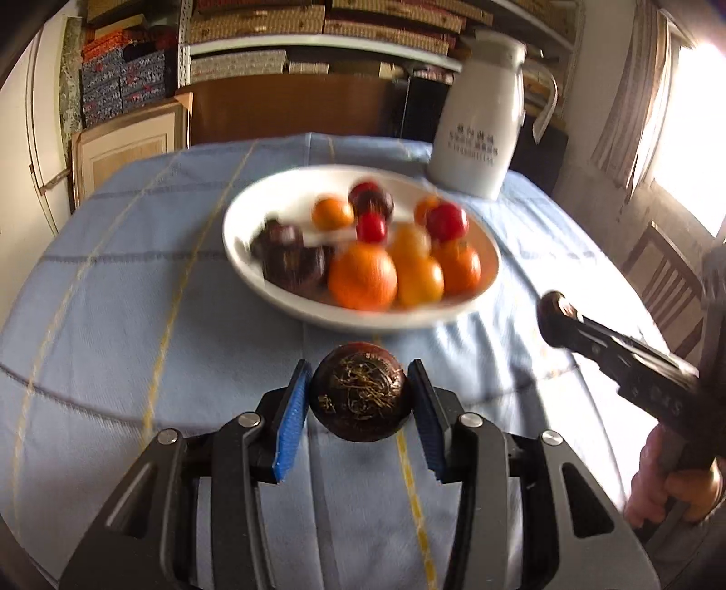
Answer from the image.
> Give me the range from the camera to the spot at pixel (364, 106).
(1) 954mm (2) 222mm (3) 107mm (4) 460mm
1
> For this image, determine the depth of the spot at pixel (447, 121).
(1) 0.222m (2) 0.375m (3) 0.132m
2
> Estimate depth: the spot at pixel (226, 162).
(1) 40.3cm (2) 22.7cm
1
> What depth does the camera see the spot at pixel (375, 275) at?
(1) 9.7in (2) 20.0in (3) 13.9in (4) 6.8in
4
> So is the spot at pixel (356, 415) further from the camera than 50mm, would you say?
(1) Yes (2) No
1
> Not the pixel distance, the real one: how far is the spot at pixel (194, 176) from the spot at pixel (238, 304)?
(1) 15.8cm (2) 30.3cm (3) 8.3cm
2
